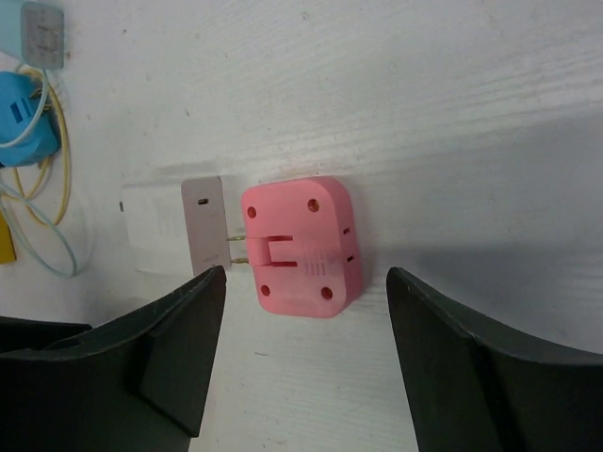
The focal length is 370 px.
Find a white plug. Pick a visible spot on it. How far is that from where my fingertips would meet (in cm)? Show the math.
Where the fingertips would meet: pixel (305, 276), depth ≈ 14.9 cm
White plug: pixel (174, 218), depth ≈ 19.5 cm
Forward = object depth − fingertip depth = 19.5 − 14.9 = 4.6 cm
Right of the fingertips ≈ -6.9 cm
Down from the fingertips ≈ -2.5 cm
Distance = √(forward² + right² + down²) = √(4.6² + (-6.9)² + (-2.5)²) = 8.7 cm
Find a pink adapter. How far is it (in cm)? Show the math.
Pixel: (302, 247)
Opposite edges: (292, 180), (313, 317)
Span in the image = √((313 − 292)² + (317 − 180)²) = 139 px
True span ≈ 6.4 cm
Depth = focal length × true span / span in the image = 370 × 6.4 / 139 = 17.0 cm
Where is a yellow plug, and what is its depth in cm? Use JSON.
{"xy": [7, 250], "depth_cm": 38.9}
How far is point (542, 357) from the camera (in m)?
0.060
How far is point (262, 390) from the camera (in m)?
0.227
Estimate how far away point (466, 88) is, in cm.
13.5
